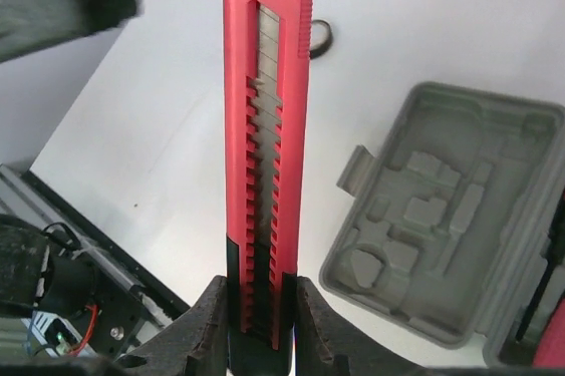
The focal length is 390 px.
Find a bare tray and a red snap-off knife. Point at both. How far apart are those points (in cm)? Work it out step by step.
Bare tray: at (446, 242), depth ≈ 30.8 cm
Red snap-off knife: at (267, 150), depth ≈ 11.6 cm
Difference across the image ≈ 14.3 cm
Depth difference = 30.8 - 11.6 = 19.2 cm
Total distance = √(difference across the image² + depth difference²) = √(14.3² + 19.2²) = 23.9 cm
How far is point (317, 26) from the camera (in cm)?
42.9
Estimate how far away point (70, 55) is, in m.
0.61
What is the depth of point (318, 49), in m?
0.42
